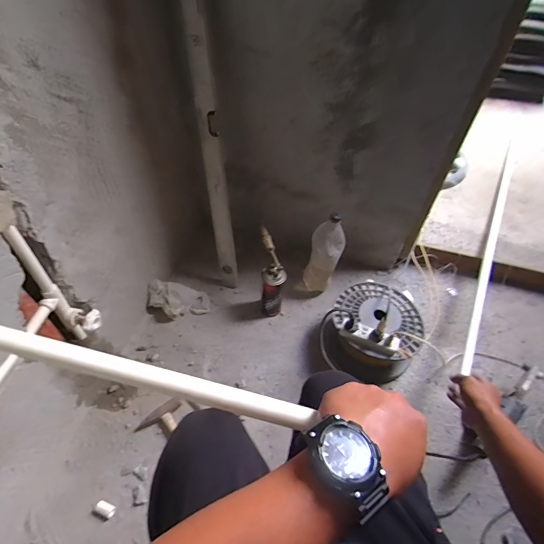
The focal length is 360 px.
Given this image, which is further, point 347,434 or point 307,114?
point 307,114

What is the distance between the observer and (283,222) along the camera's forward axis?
4.153ft

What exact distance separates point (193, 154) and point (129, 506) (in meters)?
0.952

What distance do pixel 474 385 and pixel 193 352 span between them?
2.317 feet

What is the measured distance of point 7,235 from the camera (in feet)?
1.948

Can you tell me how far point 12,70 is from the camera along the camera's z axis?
0.523 metres

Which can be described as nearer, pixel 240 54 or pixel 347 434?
pixel 347 434

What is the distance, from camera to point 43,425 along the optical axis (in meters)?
0.758

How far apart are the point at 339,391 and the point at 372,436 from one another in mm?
49

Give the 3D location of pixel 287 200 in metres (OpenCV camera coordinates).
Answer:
(0.053, -0.245, 1.215)

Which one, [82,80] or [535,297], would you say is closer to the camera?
[82,80]

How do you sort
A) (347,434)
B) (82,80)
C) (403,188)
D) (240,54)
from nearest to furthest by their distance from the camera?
(347,434), (82,80), (240,54), (403,188)

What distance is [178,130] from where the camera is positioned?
3.514 feet

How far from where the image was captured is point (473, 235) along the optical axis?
128.1cm

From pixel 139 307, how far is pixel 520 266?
123.4 centimetres

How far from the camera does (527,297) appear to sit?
1177mm

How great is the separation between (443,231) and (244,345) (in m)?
0.847

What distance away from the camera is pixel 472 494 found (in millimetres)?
832

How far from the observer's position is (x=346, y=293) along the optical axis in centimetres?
102.6

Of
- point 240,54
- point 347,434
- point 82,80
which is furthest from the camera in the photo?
point 240,54

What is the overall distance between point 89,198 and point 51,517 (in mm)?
688

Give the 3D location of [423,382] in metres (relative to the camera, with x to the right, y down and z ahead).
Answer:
(0.422, 0.307, 0.987)

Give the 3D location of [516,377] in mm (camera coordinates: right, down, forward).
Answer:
(689, 297, 1001)
